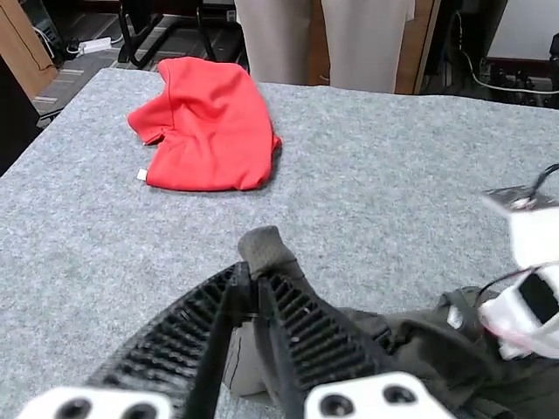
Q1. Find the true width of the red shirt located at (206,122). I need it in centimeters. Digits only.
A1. 22.7

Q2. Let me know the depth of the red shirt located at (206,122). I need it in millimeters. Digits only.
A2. 607

